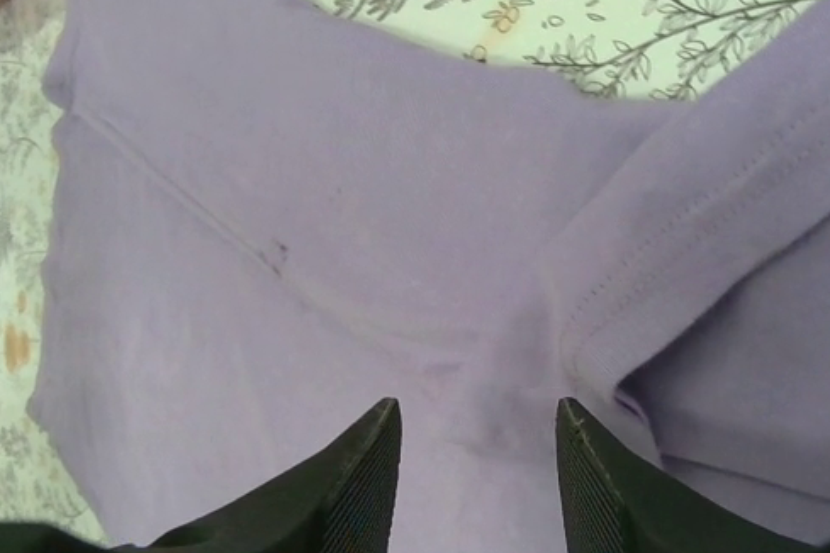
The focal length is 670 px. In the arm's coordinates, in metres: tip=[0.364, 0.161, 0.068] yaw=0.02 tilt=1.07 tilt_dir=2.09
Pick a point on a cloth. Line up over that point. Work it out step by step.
Cloth: at (766, 273)
Spot straight below the gripper: (590, 397)
Gap right in the image ≈ 0.049 m
Gap up in the image ≈ 0.032 m
Image right, in the arm's axes = (cos(yaw), sin(yaw)) = (cos(0.02), sin(0.02)) = (1.000, 0.020)
Image up, in the arm's axes = (-sin(yaw), cos(yaw)) = (-0.020, 1.000)
Move = gap right × image right + gap up × image up = 0.049 × (1.000, 0.020) + 0.032 × (-0.020, 1.000) = (0.048, 0.033) m
New position = tip + move = (0.364, 0.161) + (0.048, 0.033) = (0.412, 0.194) m
Length of the move = √(0.048² + 0.033²) = 0.058 m
Lined up before moving (within 0.02 m)? 0.058 ≥ 0.02, so no
